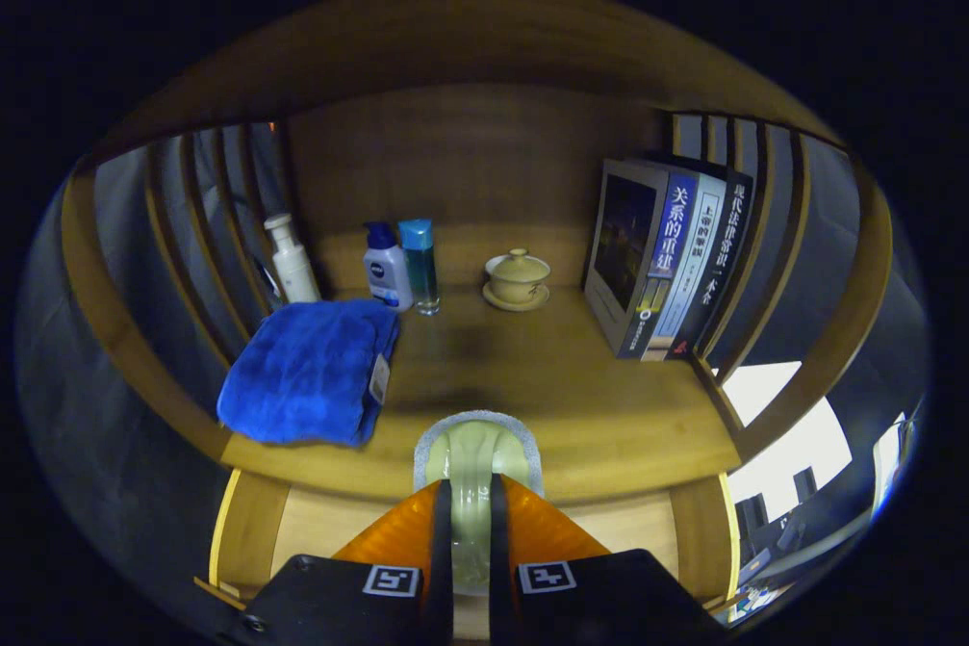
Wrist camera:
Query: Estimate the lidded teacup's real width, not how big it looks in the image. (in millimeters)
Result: around 75 millimeters
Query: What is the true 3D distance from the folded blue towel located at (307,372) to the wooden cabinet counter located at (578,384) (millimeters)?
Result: around 272 millimeters
